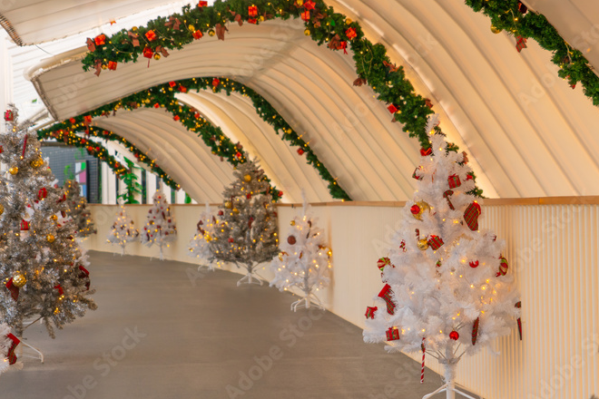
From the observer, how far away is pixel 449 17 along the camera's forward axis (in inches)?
355

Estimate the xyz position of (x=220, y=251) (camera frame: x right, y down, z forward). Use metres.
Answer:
(-1.70, 1.12, 17.38)

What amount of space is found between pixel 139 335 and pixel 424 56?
492 cm

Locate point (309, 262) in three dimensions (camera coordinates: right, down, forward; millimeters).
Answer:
(148, 975, 12465)

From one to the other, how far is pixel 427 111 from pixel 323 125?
4.40m

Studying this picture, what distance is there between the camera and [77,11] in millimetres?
9646

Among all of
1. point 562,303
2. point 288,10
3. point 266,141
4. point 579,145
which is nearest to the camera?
point 562,303

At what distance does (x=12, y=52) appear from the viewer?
14955 millimetres

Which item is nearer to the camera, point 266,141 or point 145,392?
point 145,392

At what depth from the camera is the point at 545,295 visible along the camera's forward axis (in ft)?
17.4

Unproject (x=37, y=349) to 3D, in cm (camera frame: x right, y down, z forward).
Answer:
(-286, 165, 888)

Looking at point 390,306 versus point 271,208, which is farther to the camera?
point 271,208

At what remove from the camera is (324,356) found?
27.2 ft

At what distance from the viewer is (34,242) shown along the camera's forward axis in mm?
8374

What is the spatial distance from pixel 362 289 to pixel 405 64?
2.99 m

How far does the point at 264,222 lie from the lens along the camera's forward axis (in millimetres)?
16880

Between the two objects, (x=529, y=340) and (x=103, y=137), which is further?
(x=103, y=137)

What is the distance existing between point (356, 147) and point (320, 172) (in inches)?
58.0

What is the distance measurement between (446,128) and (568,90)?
2589 millimetres

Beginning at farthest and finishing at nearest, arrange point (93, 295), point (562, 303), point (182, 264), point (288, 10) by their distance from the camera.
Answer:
1. point (182, 264)
2. point (93, 295)
3. point (288, 10)
4. point (562, 303)

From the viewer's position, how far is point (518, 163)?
9781mm

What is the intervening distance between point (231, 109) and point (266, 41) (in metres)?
6.82

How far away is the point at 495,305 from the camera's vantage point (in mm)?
5619
